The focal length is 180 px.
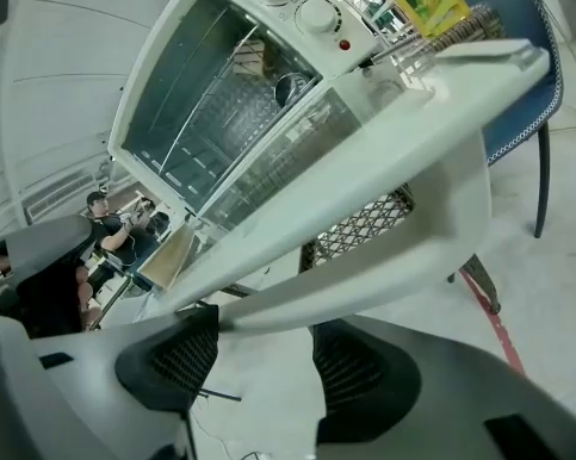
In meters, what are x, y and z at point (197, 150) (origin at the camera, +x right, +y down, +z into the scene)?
(-0.236, -0.210, 0.410)

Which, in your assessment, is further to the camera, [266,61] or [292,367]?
[292,367]

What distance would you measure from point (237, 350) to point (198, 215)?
1.065 metres

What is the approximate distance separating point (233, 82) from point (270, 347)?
115.1 centimetres

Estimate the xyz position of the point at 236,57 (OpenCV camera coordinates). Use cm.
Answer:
(-9.6, -35.6, 26.9)

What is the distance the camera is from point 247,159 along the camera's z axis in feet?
0.804

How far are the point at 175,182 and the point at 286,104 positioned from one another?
26.2 centimetres

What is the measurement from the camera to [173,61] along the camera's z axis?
182 millimetres

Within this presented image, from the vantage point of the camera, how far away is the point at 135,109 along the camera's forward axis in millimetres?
202

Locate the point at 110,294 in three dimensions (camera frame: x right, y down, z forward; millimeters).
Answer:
(-2263, 900, 1618)

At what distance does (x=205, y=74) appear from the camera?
0.923 ft

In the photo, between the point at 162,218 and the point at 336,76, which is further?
the point at 162,218

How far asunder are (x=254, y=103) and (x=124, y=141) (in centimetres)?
31.6

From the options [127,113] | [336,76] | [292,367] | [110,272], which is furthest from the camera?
[110,272]

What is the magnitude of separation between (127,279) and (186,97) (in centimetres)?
271.3

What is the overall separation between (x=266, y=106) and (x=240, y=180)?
0.897 feet

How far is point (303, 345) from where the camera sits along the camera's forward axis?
81.2 centimetres

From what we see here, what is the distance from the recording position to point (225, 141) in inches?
17.85

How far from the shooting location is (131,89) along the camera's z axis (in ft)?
0.559

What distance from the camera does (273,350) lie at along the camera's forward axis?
863mm

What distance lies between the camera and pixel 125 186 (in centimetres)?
294.0

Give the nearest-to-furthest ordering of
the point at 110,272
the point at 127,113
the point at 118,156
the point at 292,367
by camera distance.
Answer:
the point at 127,113, the point at 118,156, the point at 292,367, the point at 110,272

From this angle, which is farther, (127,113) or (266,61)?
(266,61)
